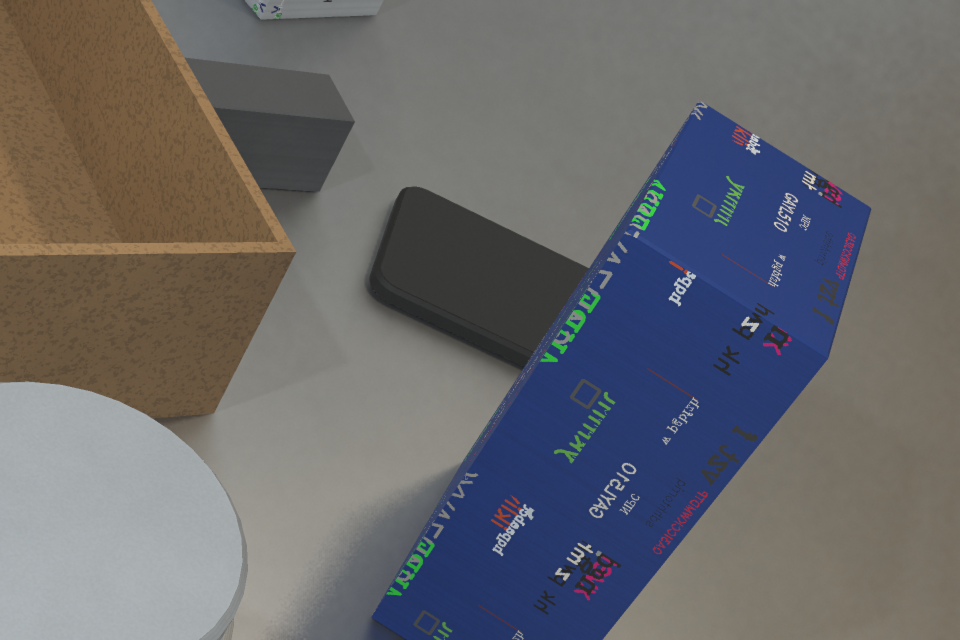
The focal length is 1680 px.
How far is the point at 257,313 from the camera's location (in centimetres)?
53.3

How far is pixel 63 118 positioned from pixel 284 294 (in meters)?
0.11

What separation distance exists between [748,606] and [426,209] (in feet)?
0.68

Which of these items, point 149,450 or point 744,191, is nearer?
point 149,450

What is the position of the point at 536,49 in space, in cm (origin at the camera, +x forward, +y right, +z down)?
(85.6, 2.9, -13.8)

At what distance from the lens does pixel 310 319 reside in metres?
0.62

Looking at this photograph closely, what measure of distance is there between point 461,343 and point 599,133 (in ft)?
0.69

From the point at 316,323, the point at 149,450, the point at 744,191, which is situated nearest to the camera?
the point at 149,450

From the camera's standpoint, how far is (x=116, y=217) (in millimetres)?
602

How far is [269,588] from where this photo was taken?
518mm

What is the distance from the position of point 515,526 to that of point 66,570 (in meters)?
0.18

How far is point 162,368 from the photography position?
20.89 inches

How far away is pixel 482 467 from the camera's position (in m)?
0.48

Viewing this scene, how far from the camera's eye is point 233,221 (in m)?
0.54

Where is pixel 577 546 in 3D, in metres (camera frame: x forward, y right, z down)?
(0.486, 0.028, 0.066)

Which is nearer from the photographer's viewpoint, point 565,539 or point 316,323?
point 565,539

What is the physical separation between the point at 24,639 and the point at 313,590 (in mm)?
209

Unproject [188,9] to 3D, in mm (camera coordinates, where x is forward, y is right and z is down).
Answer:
(737, -128, -136)

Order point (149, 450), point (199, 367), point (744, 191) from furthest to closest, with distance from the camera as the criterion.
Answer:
point (199, 367) → point (744, 191) → point (149, 450)

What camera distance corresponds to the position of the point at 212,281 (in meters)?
0.51

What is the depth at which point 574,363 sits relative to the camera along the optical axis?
1.496 feet

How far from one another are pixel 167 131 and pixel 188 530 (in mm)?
243

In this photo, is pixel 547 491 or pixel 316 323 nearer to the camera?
pixel 547 491
